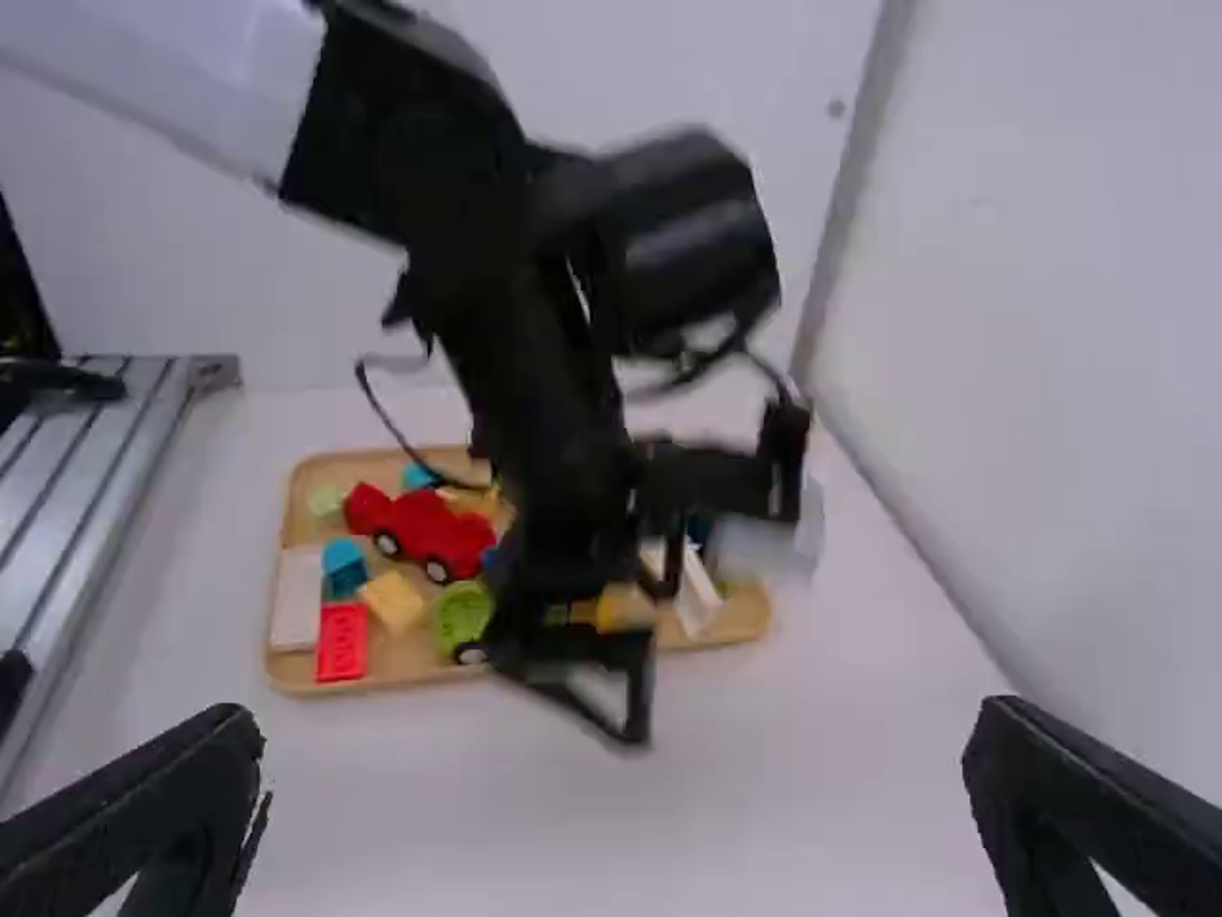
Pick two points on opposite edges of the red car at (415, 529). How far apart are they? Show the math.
Real size: about 6.1 cm
Opposite edges: (400, 559), (435, 493)
Apparent size = sqrt((435 - 400)^2 + (559 - 493)^2) = 75 px
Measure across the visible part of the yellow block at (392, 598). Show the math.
Real size: about 4.6 cm
Opposite edges: (376, 579), (414, 625)
Apparent size = sqrt((414 - 376)^2 + (625 - 579)^2) = 60 px
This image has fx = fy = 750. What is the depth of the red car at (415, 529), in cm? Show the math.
Distance from the camera = focal length * real size / apparent size = 750 * 6.1 / 75 = 61.0 cm
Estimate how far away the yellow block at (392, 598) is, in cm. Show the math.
Distance from the camera = focal length * real size / apparent size = 750 * 4.6 / 60 = 57.5 cm
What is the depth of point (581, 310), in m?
0.263
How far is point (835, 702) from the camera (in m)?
0.546
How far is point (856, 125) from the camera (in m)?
0.760
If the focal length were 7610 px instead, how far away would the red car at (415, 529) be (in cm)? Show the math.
Distance from the camera = focal length * real size / apparent size = 7610 * 6.1 / 75 = 618.9 cm
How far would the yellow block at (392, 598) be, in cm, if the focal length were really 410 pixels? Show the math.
Distance from the camera = focal length * real size / apparent size = 410 * 4.6 / 60 = 31.4 cm
